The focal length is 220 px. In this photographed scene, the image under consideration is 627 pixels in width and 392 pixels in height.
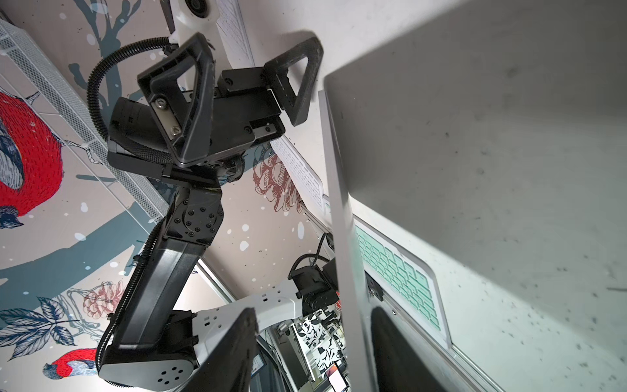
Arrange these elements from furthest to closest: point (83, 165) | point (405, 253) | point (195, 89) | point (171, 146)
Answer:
point (83, 165), point (405, 253), point (171, 146), point (195, 89)

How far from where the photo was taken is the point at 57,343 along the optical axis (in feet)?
2.006

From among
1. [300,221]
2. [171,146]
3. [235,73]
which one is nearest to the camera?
[171,146]

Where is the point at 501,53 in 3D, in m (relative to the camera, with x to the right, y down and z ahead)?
(0.070, -0.048, 0.081)

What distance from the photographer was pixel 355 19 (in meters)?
0.130

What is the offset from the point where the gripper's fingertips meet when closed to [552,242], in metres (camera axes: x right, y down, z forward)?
(0.111, -0.029, 0.007)

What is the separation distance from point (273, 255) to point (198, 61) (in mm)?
729

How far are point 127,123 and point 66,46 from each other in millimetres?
495

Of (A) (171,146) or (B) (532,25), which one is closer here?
(B) (532,25)

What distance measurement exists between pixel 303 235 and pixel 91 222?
0.600 m

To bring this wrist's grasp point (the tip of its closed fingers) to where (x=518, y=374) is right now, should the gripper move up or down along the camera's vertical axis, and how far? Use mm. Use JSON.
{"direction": "down", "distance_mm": 91}

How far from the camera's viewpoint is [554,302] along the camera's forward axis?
11.9cm

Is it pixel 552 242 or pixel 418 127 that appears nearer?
pixel 552 242

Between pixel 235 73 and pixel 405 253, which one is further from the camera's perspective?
pixel 405 253

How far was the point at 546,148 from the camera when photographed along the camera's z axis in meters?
0.085

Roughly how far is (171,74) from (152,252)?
8.32 inches

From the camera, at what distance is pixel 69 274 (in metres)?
0.582

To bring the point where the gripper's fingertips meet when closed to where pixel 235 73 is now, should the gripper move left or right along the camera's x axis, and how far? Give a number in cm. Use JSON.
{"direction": "left", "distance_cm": 7.1}

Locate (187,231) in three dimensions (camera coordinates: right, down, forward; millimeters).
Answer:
(-150, 42, 265)

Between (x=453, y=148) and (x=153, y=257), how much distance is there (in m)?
0.317

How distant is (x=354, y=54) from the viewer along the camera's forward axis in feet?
0.482

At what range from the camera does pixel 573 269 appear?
101 millimetres

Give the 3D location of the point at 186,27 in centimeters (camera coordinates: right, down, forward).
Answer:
(-10.9, -13.3, 19.0)

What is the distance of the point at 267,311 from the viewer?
41.4cm

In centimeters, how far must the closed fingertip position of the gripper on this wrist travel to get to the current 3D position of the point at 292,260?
75.8

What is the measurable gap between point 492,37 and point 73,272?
898 millimetres

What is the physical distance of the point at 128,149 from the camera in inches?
8.74
